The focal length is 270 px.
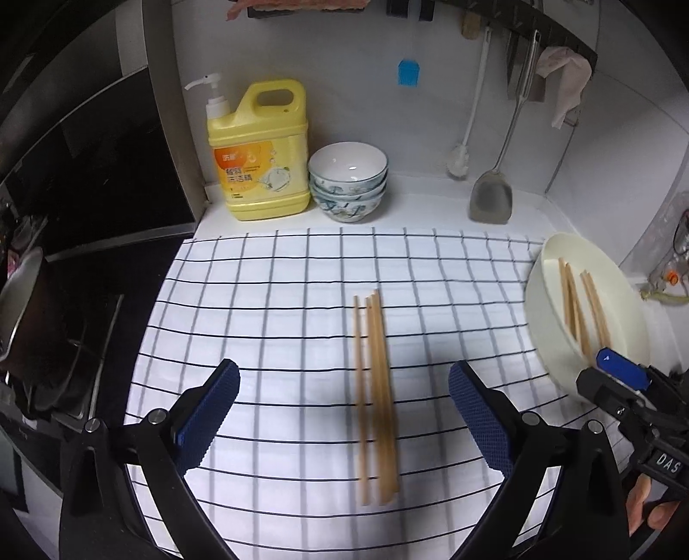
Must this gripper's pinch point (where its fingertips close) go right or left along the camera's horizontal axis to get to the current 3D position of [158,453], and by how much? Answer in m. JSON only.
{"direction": "left", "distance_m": 0.049}

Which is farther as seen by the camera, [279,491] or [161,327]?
[161,327]

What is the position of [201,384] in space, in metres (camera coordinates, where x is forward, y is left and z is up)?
(0.252, 0.161, -0.109)

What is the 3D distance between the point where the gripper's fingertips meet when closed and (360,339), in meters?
0.17

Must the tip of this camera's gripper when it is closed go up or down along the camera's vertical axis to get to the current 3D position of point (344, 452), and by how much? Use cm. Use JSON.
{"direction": "down", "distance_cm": 12.5}

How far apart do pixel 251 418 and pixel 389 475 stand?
15.1 cm

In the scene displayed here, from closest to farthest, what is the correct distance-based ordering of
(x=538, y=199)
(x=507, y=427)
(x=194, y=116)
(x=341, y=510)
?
(x=507, y=427), (x=341, y=510), (x=194, y=116), (x=538, y=199)

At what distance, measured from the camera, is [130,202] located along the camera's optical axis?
340 mm

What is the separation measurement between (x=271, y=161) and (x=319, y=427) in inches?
13.35

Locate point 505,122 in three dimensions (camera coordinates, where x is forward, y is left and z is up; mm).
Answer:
(354, -301, 309)

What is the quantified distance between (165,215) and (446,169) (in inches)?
20.89

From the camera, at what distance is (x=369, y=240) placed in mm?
378

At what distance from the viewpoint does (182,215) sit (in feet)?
1.27

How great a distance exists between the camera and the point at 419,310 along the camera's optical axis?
0.33m

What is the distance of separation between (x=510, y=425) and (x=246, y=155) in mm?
386

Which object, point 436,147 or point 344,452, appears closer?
point 344,452

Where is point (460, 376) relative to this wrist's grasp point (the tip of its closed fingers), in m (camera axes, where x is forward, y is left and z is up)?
(-0.032, -0.049, -0.002)

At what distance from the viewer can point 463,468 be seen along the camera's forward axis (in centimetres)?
20.8

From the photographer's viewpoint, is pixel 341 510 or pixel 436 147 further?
pixel 436 147

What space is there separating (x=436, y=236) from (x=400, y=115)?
0.21m

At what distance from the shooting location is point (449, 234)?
1.270 feet

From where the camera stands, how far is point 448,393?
26.0cm

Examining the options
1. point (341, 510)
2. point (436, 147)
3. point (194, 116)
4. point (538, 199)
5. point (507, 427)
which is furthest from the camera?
point (538, 199)

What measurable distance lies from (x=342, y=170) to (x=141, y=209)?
36.5 cm

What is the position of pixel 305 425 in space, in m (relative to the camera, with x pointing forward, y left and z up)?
(0.237, 0.039, -0.138)

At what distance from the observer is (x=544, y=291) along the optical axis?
0.26 meters

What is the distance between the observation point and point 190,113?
31.4 cm
